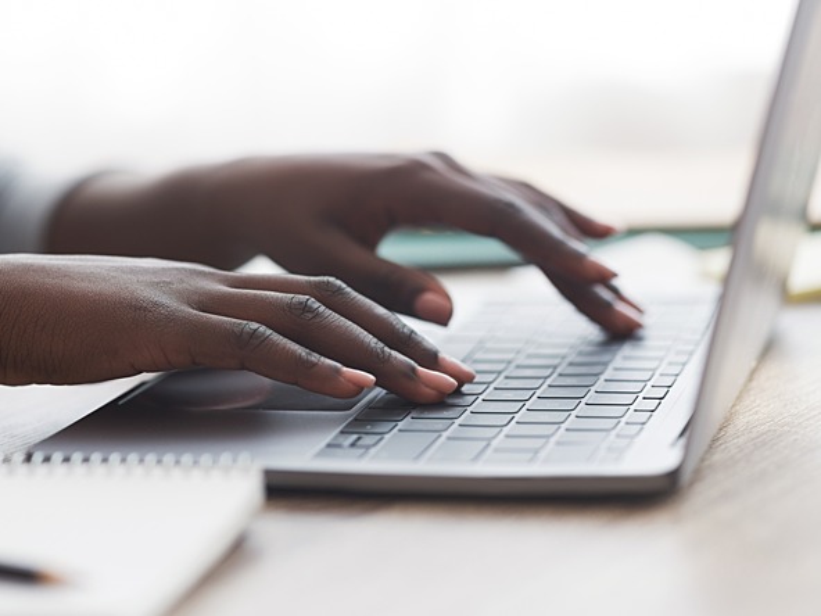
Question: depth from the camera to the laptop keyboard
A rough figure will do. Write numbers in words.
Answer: Seventy-six centimetres.

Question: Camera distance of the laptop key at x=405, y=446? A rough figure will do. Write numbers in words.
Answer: Sixty-nine centimetres.

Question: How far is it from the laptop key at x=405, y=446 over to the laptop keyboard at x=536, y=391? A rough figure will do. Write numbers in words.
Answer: Nine centimetres.

